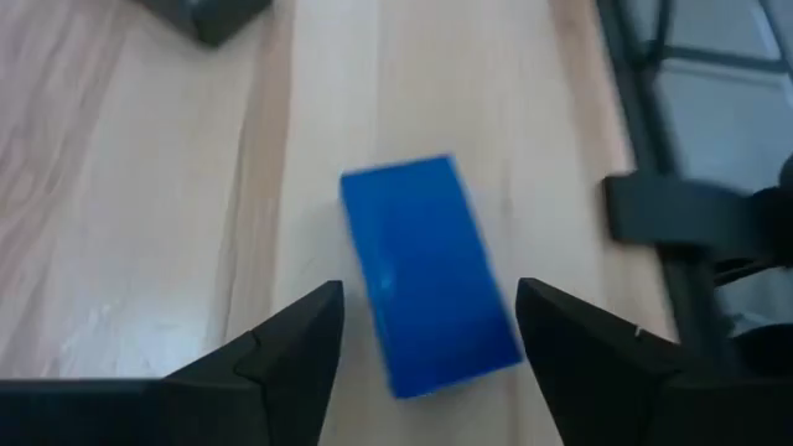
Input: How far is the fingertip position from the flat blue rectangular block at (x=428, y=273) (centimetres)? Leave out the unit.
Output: 0.7
